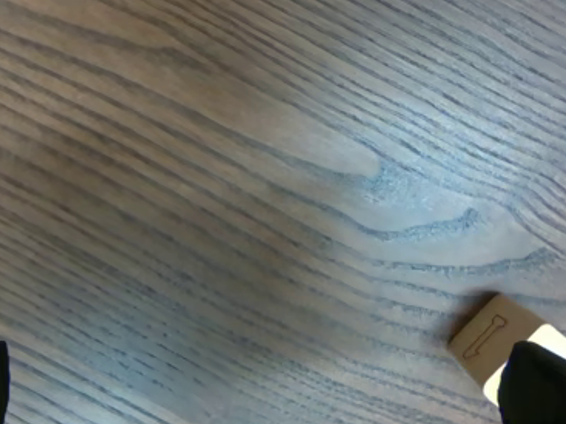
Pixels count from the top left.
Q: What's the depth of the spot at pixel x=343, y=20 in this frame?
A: It's about 16.9 centimeters away.
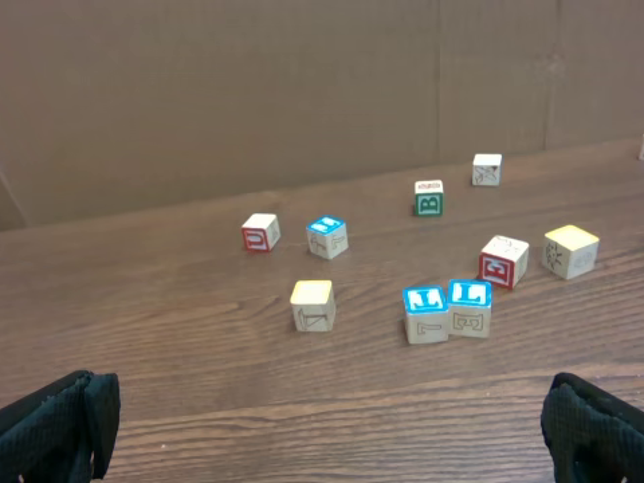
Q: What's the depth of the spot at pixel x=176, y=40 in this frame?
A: It's about 54.2 centimeters away.
